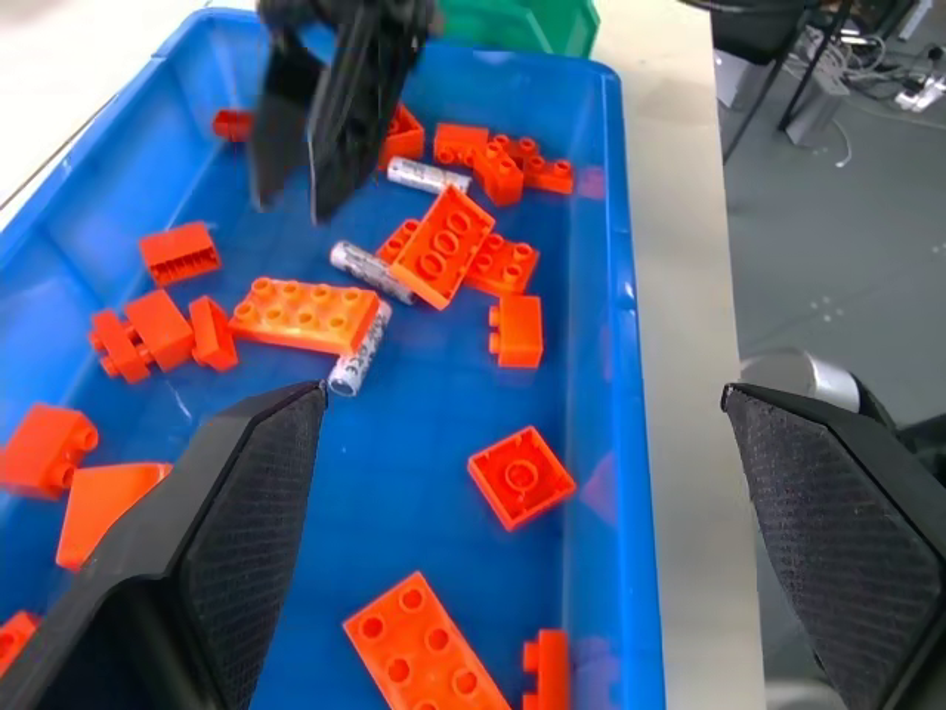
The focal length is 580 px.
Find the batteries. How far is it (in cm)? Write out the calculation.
Position in the image: (359, 265)
Opposite edges: (331, 248), (413, 293)
Apparent span = √((413 − 331)² + (293 − 248)²) = 94 px
True span ≈ 4.5 cm
Depth = focal length × true span ÷ apparent span = 580 × 4.5 ÷ 94 = 27.8 cm
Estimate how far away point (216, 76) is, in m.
0.315
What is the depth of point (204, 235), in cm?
26.9
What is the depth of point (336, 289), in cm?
25.3
